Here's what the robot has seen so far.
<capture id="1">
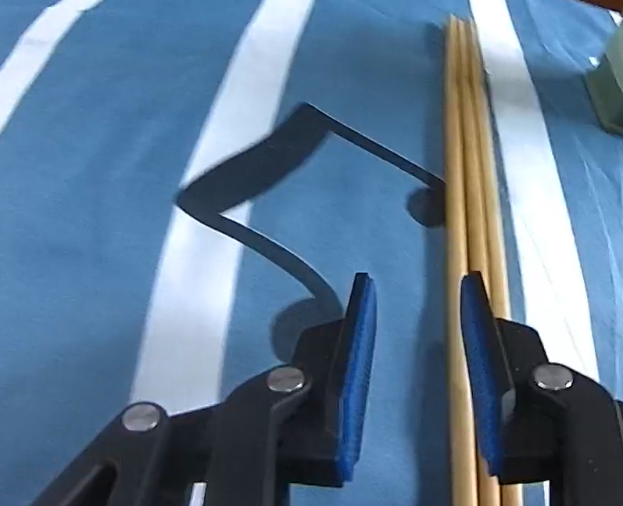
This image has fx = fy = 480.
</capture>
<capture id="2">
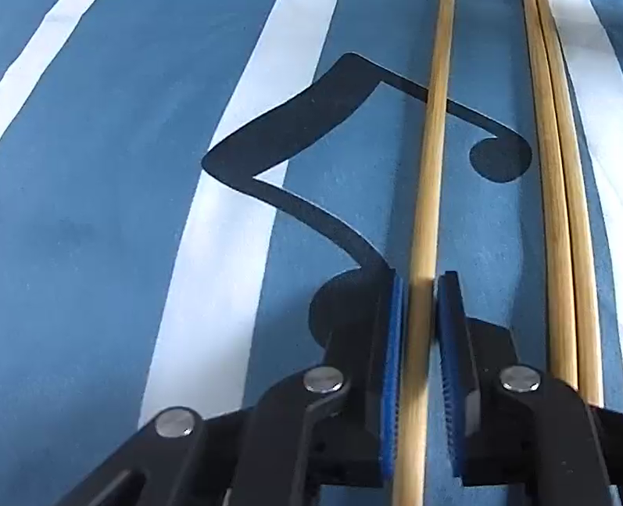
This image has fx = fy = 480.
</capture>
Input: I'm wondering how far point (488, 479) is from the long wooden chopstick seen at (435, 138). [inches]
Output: Around 4.3 inches
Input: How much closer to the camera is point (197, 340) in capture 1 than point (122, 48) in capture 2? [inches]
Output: 1.5 inches
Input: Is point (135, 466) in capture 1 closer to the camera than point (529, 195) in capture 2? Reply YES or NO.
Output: YES
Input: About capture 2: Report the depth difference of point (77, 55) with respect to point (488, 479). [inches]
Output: Around 4.9 inches
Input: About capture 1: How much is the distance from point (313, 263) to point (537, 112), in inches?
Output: Around 5.8 inches
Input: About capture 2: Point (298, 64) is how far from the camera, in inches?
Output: Around 7.0 inches
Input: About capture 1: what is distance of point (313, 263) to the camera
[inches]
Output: Around 6.6 inches
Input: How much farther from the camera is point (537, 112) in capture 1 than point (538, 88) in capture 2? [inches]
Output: 2.5 inches
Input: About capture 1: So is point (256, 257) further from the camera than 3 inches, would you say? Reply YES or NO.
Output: YES
